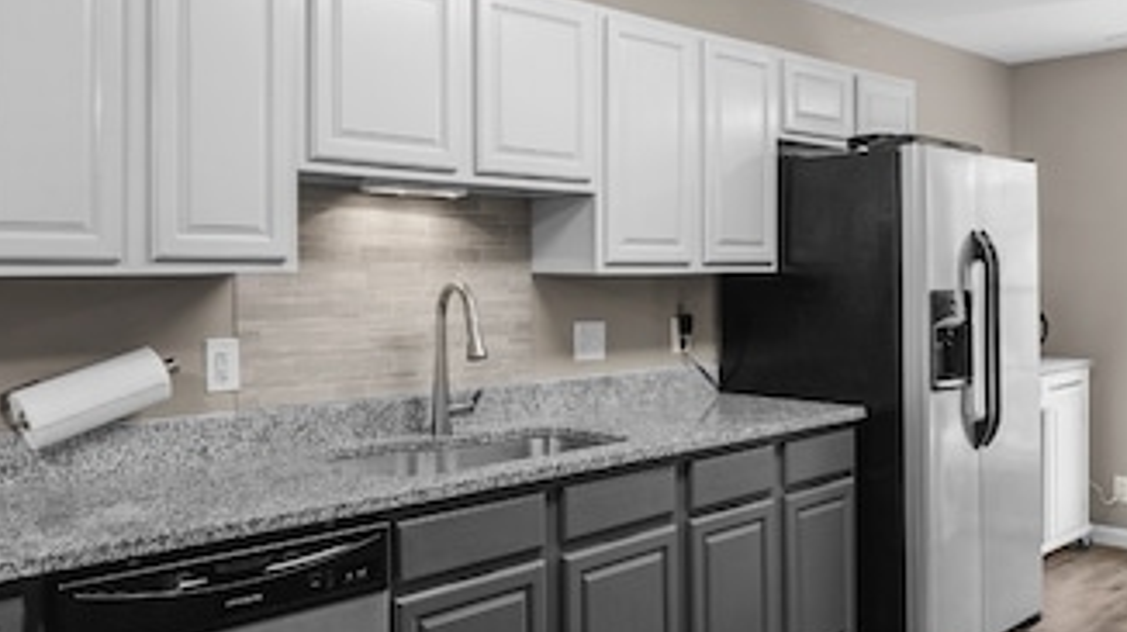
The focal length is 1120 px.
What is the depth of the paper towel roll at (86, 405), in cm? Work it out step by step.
Edge pixels: (6, 425), (173, 369)
True size ≈ 37.4 cm
Size in the image = sqrt((173 - 6)^2 + (425 - 369)^2) = 176 px
Distance from the camera = focal length * true size / size in the image = 1120 * 37.4 / 176 = 238.0 cm
